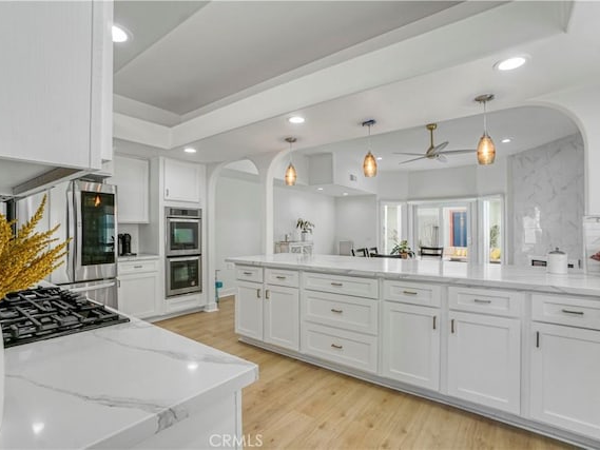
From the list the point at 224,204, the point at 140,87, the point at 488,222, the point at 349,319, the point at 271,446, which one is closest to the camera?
the point at 271,446

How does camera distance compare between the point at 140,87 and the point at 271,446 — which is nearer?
the point at 271,446

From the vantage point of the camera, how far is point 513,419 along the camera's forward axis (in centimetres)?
203

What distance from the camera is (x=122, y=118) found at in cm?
342

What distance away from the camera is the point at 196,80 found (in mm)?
3026

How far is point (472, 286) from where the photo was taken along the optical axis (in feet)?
6.87

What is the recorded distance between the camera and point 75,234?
126 inches

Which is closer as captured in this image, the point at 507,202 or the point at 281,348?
the point at 281,348

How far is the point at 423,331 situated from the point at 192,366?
1861 mm

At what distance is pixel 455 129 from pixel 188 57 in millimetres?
3625

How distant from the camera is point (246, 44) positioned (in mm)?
2466

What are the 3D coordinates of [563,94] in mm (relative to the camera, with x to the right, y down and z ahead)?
(1844, -915, 2315)

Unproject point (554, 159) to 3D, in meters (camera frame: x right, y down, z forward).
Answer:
(3.78, -0.97, 4.92)

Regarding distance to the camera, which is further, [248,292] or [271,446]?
[248,292]

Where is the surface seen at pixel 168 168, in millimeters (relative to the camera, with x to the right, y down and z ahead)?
(-1736, -747, 4302)

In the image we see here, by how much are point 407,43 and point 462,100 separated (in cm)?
69

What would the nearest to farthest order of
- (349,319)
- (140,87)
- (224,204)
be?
(349,319), (140,87), (224,204)

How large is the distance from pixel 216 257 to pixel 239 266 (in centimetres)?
241

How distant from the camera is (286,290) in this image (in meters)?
3.03

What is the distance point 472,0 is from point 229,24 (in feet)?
5.10

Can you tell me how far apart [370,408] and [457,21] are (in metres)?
2.52

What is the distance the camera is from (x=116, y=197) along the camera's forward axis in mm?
3614

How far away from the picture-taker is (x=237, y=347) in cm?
334
